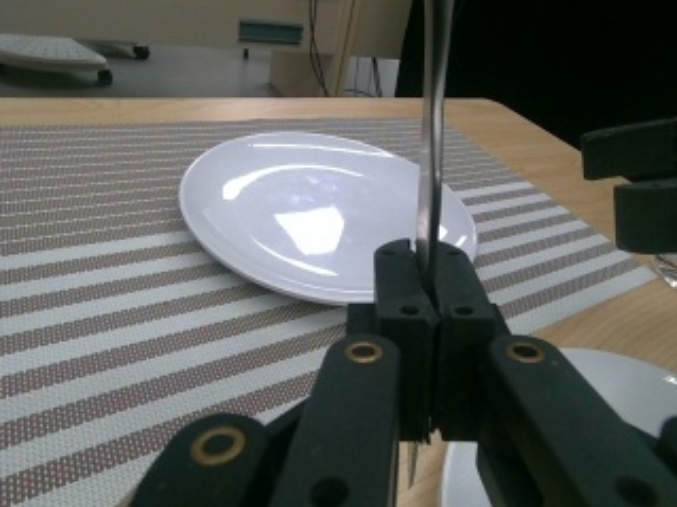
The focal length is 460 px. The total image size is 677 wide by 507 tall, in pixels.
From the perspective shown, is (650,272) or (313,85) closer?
(650,272)

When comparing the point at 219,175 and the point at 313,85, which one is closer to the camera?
the point at 219,175

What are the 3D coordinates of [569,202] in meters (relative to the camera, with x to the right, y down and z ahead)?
(0.225, -0.050, 0.432)

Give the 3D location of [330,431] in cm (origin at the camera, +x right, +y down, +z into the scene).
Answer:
(-0.1, 2.2, 5.6)

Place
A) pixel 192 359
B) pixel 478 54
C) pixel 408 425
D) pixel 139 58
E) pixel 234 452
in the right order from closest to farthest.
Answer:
pixel 234 452 → pixel 408 425 → pixel 192 359 → pixel 478 54 → pixel 139 58

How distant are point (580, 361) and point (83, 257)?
0.883ft

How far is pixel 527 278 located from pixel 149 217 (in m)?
0.256

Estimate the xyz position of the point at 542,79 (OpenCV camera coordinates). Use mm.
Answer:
(632, -540, 1375)

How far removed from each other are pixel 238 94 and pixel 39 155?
179.1 centimetres

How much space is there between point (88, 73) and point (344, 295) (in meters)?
2.007

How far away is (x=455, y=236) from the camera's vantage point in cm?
31.9

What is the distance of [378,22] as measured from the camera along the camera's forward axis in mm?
1631

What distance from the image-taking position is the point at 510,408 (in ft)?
0.204

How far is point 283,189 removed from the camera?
0.340 metres

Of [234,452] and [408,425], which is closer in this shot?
[234,452]

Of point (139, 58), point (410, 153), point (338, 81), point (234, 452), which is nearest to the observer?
point (234, 452)

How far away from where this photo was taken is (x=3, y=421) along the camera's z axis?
18.2 centimetres

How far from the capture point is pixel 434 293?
8.6 cm

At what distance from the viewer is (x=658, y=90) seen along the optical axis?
1.078 meters

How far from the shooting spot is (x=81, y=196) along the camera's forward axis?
29.8 centimetres

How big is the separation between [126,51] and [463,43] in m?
1.523

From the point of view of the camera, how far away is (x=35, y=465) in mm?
172

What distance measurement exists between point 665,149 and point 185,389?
0.817 feet
